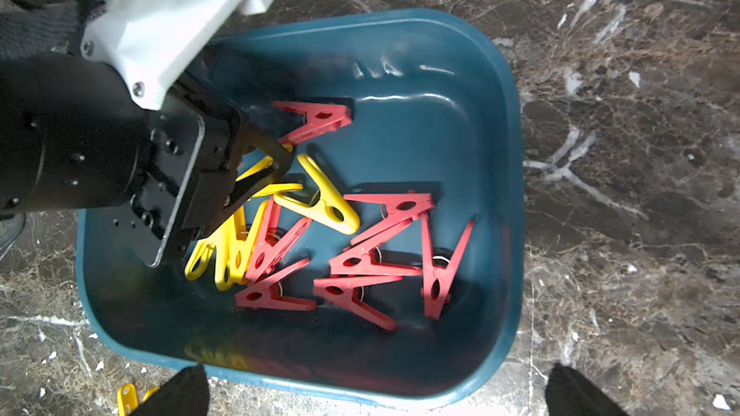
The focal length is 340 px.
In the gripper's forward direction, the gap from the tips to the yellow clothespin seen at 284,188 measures 0.140 meters.
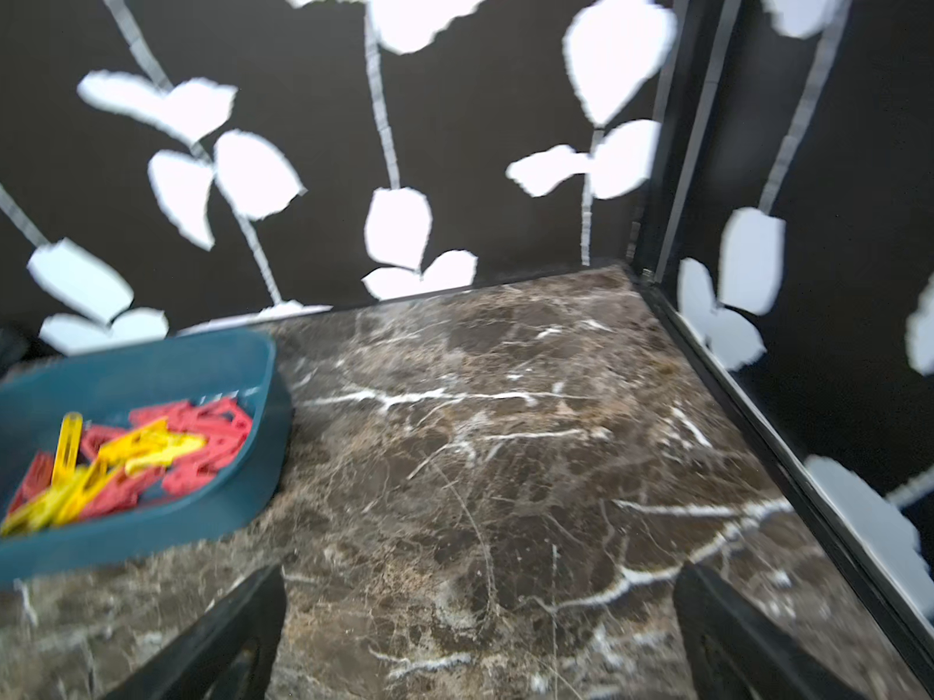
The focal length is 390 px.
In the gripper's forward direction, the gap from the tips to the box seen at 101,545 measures 0.119 meters.
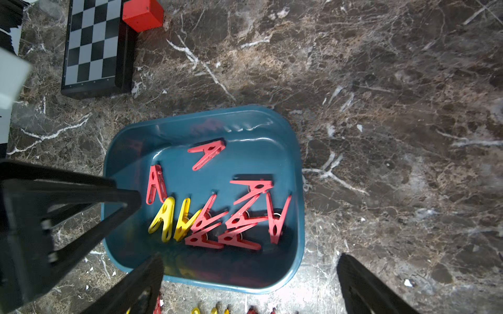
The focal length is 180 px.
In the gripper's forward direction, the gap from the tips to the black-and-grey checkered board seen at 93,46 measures 0.296 meters.
